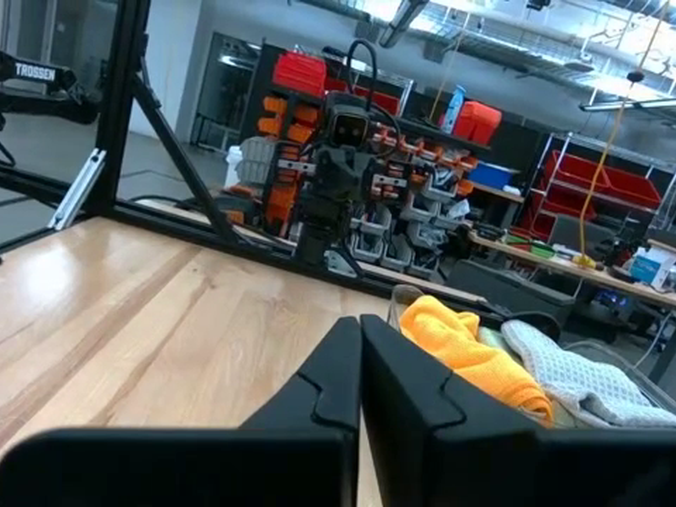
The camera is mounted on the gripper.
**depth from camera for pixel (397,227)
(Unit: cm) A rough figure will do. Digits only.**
247

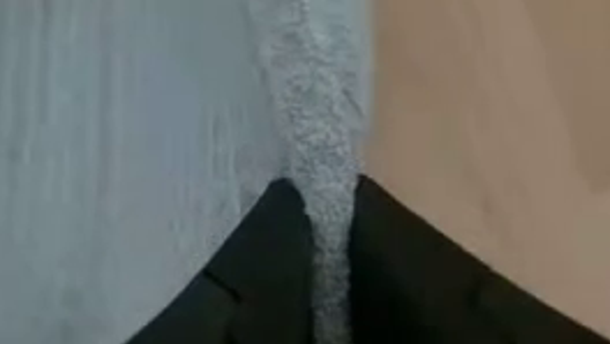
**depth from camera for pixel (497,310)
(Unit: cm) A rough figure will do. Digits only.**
7

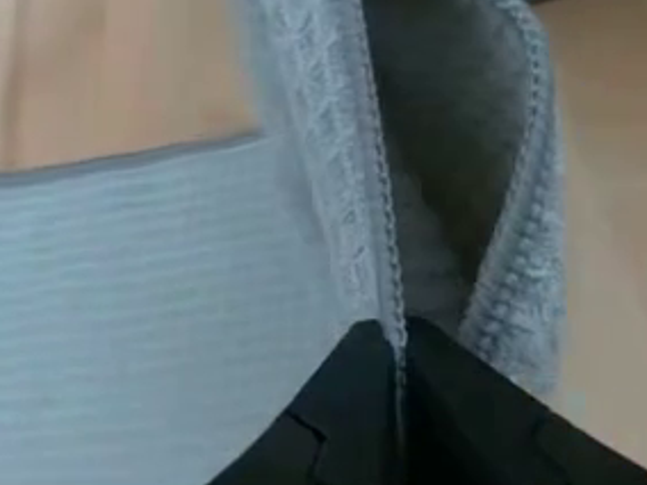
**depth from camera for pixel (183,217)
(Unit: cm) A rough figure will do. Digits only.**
30

